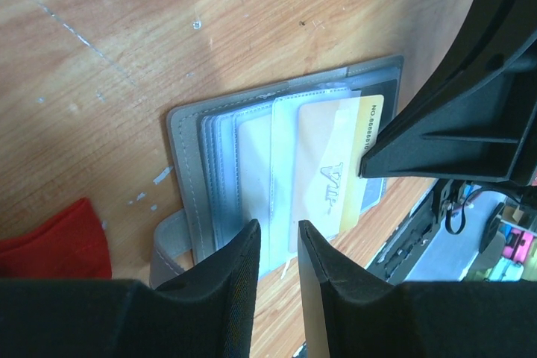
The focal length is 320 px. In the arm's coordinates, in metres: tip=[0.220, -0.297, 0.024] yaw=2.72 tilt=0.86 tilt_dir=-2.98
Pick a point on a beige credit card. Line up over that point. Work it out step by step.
Beige credit card: at (328, 117)
Where the gripper would land: (266, 216)
Gap right in the image ≈ 0.035 m
Gap up in the image ≈ 0.043 m
Image right, in the arm's axes = (cos(yaw), sin(yaw)) = (cos(2.72), sin(2.72)) = (-0.912, 0.409)
Image up, in the arm's axes = (-sin(yaw), cos(yaw)) = (-0.409, -0.912)
Move = gap right × image right + gap up × image up = 0.035 × (-0.912, 0.409) + 0.043 × (-0.409, -0.912) = (-0.050, -0.025) m
Target = tip + move = (0.220, -0.297) + (-0.050, -0.025) = (0.170, -0.322) m
Distance to move = √((-0.050)² + (-0.025)²) = 0.056 m
Lined up to begin with (within 0.02 m)? 0.056 ≥ 0.02, so no
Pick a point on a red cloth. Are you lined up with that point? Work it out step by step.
Red cloth: at (62, 251)
Where the gripper would land: (266, 216)
Gap right in the image ≈ -0.080 m
Gap up in the image ≈ 0.018 m (as if seen from straight overhead; perspective puts the point's pixel below the landing spot)
Image right, in the arm's axes = (cos(yaw), sin(yaw)) = (cos(2.72), sin(2.72)) = (-0.912, 0.409)
Image up, in the arm's axes = (-sin(yaw), cos(yaw)) = (-0.409, -0.912)
Move = gap right × image right + gap up × image up = -0.080 × (-0.912, 0.409) + 0.018 × (-0.409, -0.912) = (0.066, -0.049) m
Target = tip + move = (0.220, -0.297) + (0.066, -0.049) = (0.286, -0.346) m
Distance to move = √(0.066² + (-0.049)²) = 0.082 m
Lined up (within 0.02 m)? 0.082 ≥ 0.02, so no
